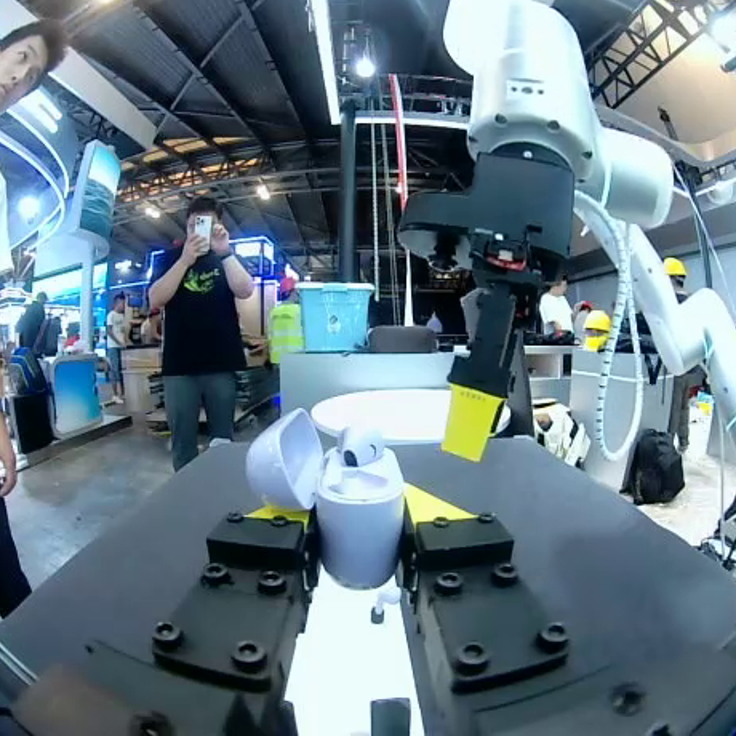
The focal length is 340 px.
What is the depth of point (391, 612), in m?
0.211
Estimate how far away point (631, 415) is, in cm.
140.5
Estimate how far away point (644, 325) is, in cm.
154.8
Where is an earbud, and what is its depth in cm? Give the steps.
Location: (360, 444)
Opposite edges: (338, 447), (384, 447)
Span in the image = 384 − 338 = 46 px
Actual span ≈ 1.4 cm
Distance = focal length × actual span / span in the image = 340 × 1.4 / 46 = 10.3 cm
